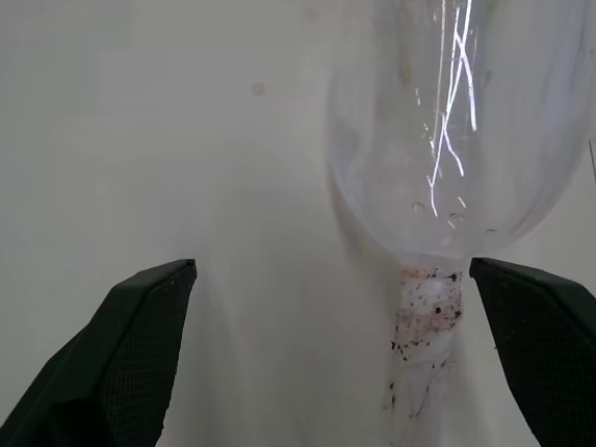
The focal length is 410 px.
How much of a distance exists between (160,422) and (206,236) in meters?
0.06

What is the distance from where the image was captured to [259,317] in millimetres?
122

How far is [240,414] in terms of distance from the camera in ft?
0.39

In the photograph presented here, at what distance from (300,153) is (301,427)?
0.08 metres

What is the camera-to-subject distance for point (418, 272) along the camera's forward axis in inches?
4.70

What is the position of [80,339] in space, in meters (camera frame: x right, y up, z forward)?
(-0.034, -0.018, 0.062)

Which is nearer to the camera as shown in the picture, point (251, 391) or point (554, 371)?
point (554, 371)

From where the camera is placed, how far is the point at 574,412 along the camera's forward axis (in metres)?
0.07

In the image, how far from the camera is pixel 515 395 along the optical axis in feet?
0.27

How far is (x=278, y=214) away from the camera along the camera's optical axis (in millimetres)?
126

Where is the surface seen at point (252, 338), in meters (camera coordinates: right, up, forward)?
(-0.014, -0.034, 0.121)

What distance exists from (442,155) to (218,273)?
7.3cm

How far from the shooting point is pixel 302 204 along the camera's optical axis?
0.420 feet

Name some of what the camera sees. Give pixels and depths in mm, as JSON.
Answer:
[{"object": "stem", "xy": [423, 325], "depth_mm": 112}]

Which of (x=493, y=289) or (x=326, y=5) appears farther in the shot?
(x=326, y=5)

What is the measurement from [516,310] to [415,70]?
0.238 feet

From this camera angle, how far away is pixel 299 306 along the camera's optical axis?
4.88 inches
